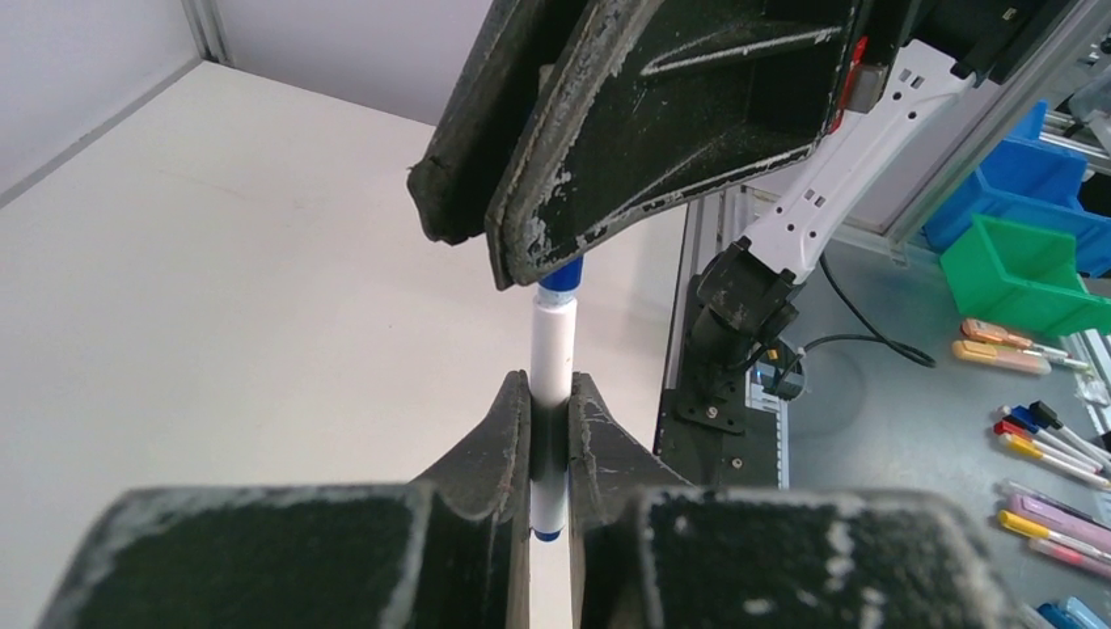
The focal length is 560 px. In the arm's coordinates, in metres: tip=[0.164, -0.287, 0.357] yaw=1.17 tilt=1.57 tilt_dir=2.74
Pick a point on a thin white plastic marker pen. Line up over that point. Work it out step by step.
Thin white plastic marker pen: pixel (553, 304)
Spot straight below the gripper: (552, 383)
Error right in the picture ≈ -0.006 m
Error up in the picture ≈ -0.008 m (measured parallel to the ground, though from here the point appears above the landing spot)
Picture right, in the arm's axes = (cos(yaw), sin(yaw)) = (cos(1.17), sin(1.17)) = (0.390, 0.921)
Picture up, in the arm's axes = (-sin(yaw), cos(yaw)) = (-0.921, 0.390)
Move = error right · picture right + error up · picture up = -0.006 · (0.390, 0.921) + (-0.008) · (-0.921, 0.390) = (0.005, -0.009) m
Target = tip + move = (0.164, -0.287) + (0.005, -0.009) = (0.169, -0.296) m
Length of the move = √(0.005² + (-0.009)²) = 0.010 m
Lined up before the move (within 0.02 m)? 0.010 < 0.02, so yes
